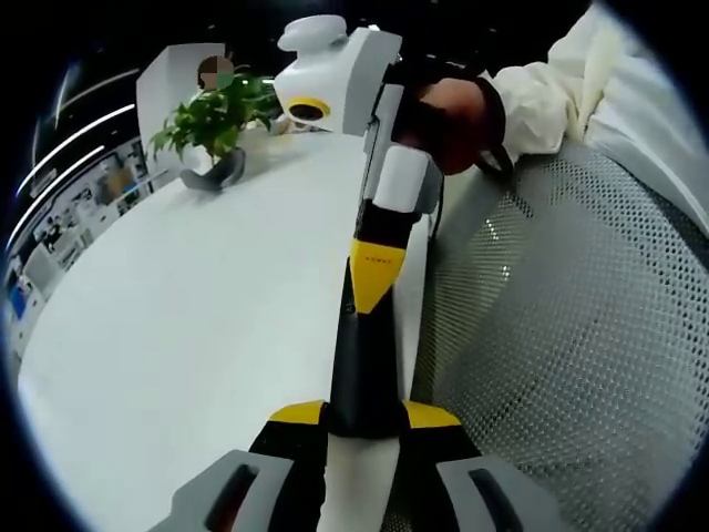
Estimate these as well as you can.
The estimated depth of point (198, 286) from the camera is 19.9 cm.
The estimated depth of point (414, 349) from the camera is 15.1 cm.
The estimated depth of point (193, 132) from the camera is 35.3 cm.
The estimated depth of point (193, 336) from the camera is 15.4 cm.
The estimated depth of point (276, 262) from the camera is 22.4 cm.
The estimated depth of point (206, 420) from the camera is 10.6 cm.
